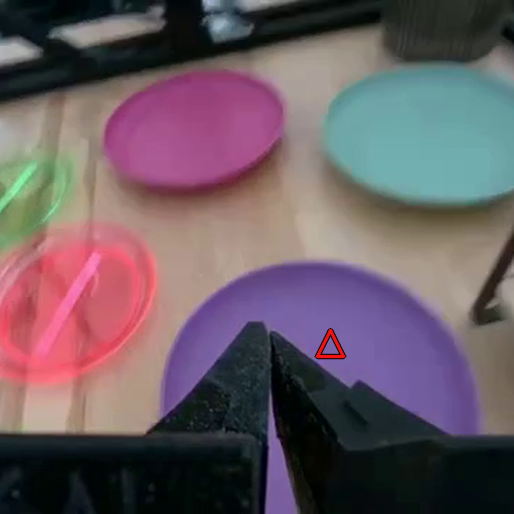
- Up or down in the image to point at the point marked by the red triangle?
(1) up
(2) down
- 2
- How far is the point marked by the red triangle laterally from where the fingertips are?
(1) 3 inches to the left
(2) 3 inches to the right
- 2
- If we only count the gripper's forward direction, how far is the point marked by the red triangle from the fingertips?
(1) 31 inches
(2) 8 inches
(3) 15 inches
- 2
